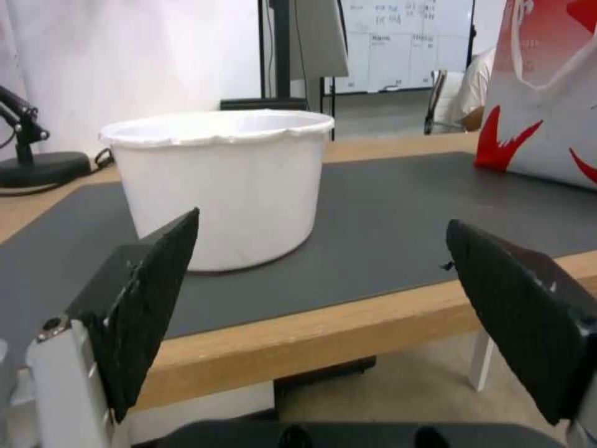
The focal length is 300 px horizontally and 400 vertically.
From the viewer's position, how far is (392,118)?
10.437 feet

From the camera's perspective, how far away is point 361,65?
9.169 ft

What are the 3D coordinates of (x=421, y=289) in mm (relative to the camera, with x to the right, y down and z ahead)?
(105, 41, 255)

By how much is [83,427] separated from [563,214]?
49.0cm

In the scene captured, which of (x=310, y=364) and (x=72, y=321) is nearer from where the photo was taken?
(x=72, y=321)

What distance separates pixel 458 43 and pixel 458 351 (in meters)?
2.669

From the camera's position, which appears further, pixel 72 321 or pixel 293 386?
pixel 293 386

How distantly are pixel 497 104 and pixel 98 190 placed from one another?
671mm

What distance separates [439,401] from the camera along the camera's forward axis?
1.126 m

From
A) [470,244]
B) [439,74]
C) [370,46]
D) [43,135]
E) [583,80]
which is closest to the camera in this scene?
[470,244]

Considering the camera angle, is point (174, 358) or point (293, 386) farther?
point (293, 386)

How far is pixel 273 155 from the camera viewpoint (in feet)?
0.818

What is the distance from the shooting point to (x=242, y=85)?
780 mm

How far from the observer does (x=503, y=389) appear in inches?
45.57

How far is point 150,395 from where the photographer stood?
0.202 m

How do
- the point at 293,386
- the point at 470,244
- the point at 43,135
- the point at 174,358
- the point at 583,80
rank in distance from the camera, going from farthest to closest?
the point at 293,386, the point at 43,135, the point at 583,80, the point at 174,358, the point at 470,244

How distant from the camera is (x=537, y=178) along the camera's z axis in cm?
49.7

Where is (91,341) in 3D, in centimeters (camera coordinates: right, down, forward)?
(-5.0, 2.1, 7.2)

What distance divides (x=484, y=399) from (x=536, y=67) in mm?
1024

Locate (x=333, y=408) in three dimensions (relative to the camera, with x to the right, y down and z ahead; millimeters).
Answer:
(129, 508, 1112)

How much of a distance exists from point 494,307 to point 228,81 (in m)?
0.775

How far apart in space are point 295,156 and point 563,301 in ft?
0.692

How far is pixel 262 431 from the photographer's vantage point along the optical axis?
0.168ft
